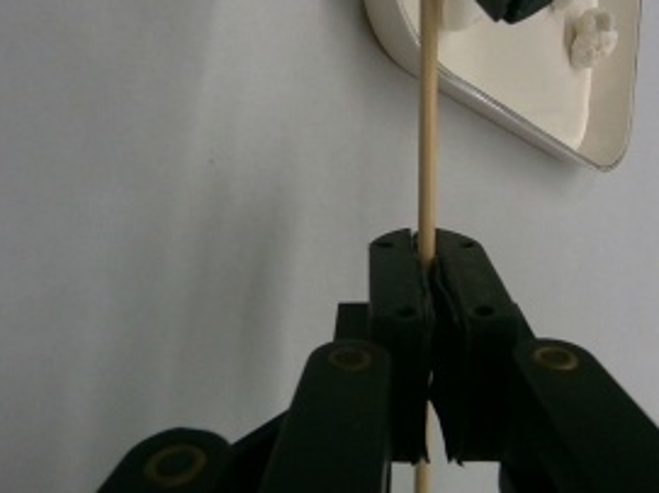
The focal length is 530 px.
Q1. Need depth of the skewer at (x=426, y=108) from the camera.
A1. Looks like 81 mm.

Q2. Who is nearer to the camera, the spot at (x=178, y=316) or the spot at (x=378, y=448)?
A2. Pretty sure it's the spot at (x=378, y=448).

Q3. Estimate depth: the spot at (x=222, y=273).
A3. Somewhere near 124 mm.

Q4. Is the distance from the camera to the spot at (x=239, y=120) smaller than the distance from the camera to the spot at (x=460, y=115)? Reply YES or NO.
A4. YES.

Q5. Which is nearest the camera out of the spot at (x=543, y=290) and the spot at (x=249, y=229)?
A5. The spot at (x=249, y=229) is nearer the lens.

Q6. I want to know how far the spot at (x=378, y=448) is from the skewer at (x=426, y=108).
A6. That's roughly 51 mm.

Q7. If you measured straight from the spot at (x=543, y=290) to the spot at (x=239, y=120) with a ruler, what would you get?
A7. Estimated: 145 mm.

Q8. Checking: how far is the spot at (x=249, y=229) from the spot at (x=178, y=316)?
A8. 26 mm or so.

